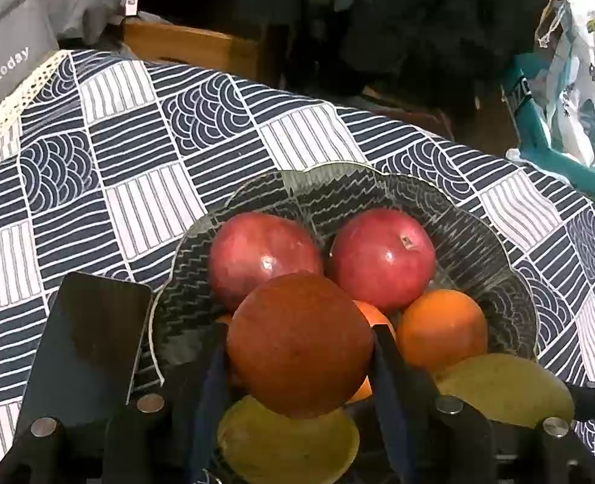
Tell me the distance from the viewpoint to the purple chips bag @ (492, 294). Purple chips bag not found.
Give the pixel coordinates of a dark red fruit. (299, 343)
